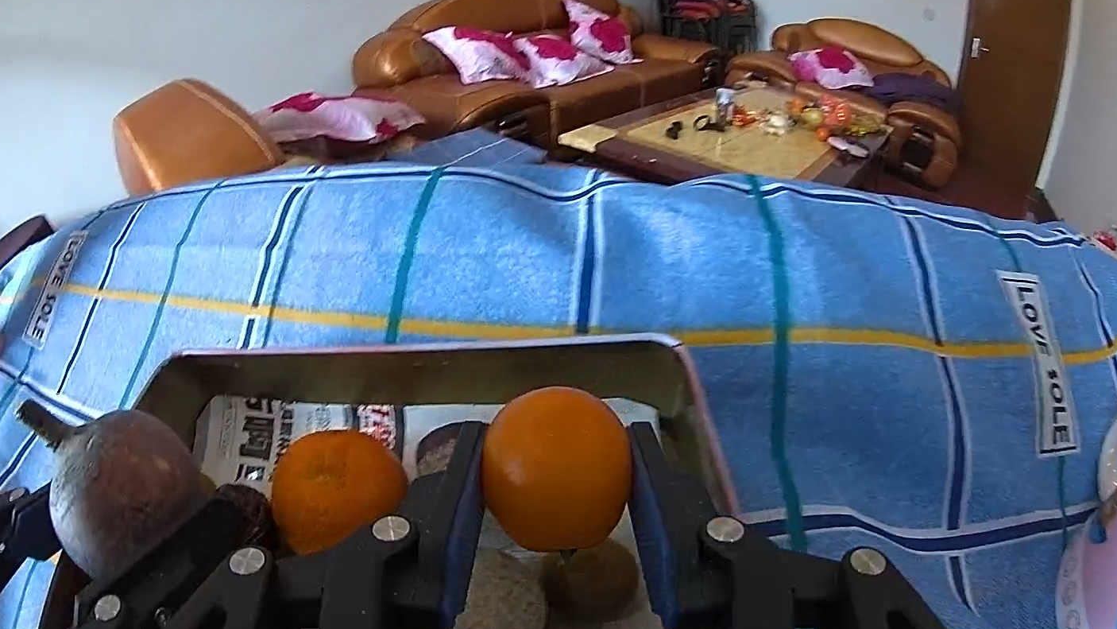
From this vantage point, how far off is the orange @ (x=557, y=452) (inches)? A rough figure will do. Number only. 4
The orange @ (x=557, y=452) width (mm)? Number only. 33
